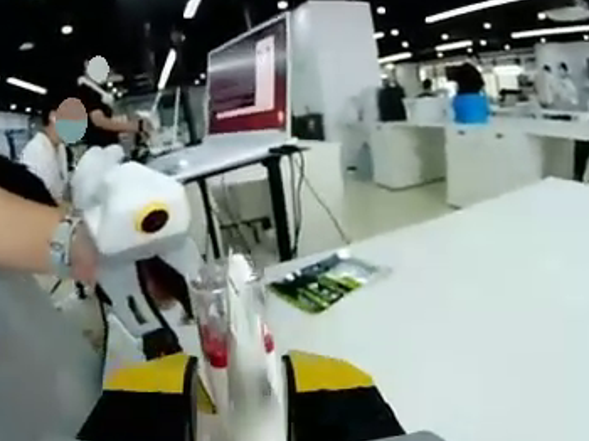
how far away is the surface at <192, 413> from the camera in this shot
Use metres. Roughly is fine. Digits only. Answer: 0.08
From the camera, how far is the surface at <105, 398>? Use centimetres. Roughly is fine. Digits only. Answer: 7
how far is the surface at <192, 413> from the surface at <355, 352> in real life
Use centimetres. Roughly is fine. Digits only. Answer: 29
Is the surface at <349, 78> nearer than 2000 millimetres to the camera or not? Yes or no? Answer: No.
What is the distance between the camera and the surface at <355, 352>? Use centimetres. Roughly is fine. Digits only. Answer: 34
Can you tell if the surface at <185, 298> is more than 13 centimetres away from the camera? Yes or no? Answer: Yes.
